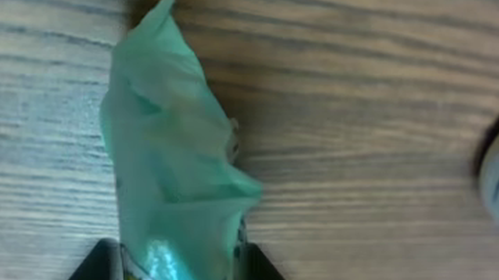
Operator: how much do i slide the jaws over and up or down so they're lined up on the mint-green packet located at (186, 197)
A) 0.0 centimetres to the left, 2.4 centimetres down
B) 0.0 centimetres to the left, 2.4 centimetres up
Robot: B
